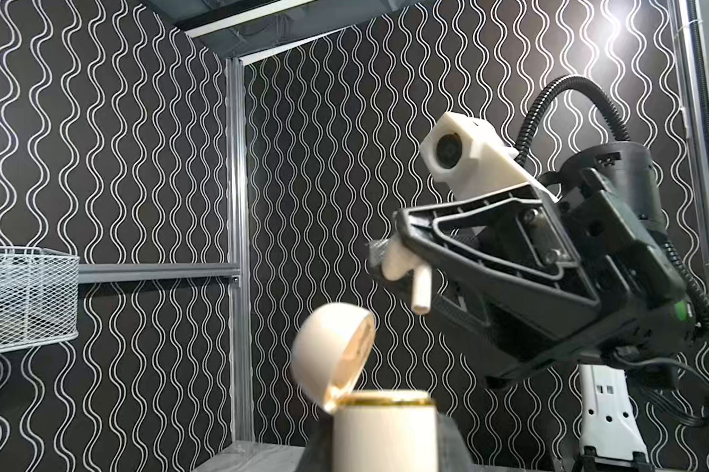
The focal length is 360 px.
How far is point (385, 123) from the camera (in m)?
0.836
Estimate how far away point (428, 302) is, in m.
0.128
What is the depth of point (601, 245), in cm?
14.5
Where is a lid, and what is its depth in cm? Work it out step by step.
Pixel: (332, 343)
Edge pixels: (308, 397), (351, 305)
Span in the image = sqrt((351 - 308)^2 + (397 - 305)^2) = 102 px
True span ≈ 2.5 cm
Depth = focal length * true span / span in the image = 360 * 2.5 / 102 = 8.8 cm
